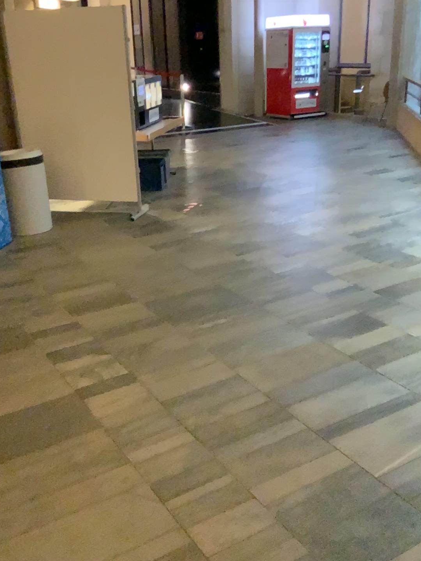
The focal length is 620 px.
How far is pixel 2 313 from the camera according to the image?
4.00 metres

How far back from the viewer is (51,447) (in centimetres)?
264

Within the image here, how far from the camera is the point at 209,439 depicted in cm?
267

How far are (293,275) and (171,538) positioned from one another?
2591mm

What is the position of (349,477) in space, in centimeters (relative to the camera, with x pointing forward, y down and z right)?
(240, 76, 54)

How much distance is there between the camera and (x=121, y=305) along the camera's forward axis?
13.4 feet

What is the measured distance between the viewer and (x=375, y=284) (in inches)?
166

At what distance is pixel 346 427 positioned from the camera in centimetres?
271

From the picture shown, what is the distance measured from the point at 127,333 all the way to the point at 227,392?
89 centimetres

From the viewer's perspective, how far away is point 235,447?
2.60 m

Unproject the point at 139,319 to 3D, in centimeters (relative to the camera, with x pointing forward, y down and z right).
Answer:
(385, 24, -44)

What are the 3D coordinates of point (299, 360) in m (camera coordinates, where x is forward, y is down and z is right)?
(3.30, 0.43, 0.48)

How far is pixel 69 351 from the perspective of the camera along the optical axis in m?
3.48

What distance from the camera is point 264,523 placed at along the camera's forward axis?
7.16ft
